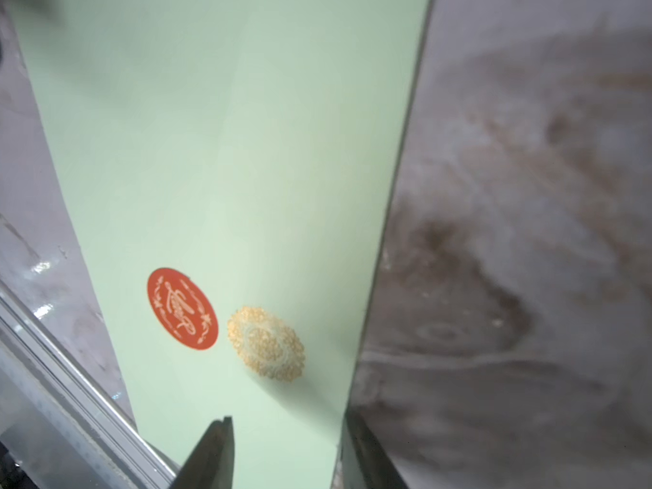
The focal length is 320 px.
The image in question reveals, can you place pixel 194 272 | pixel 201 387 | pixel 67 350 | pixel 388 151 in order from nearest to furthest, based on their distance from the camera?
pixel 388 151 < pixel 194 272 < pixel 201 387 < pixel 67 350

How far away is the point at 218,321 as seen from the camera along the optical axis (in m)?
0.10

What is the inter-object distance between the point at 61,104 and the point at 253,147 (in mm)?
67

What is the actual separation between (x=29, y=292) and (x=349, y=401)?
0.18 m

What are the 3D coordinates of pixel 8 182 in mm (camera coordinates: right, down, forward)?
(-131, -24, 118)

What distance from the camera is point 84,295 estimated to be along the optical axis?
0.13m

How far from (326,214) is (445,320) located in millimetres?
32

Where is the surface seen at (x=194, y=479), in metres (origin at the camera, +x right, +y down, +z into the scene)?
(-0.029, 0.048, 0.066)

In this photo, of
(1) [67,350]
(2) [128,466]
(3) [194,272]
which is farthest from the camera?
(2) [128,466]

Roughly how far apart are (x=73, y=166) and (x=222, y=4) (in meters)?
0.08

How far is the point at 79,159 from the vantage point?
0.09 m

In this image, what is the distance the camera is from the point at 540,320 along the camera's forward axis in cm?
6.3

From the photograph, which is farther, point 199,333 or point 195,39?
point 199,333

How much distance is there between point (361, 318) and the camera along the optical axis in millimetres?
78

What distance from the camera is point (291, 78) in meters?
0.06

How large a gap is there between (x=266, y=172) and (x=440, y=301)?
4.4cm

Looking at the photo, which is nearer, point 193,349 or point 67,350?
point 193,349

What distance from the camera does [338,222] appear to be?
0.07 metres

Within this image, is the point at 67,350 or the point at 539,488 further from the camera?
the point at 67,350

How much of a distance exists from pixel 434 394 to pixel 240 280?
0.182 feet

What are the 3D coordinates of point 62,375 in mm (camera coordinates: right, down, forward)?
(-173, 80, 189)

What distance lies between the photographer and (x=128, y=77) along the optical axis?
0.241ft

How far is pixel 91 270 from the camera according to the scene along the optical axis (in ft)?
0.39
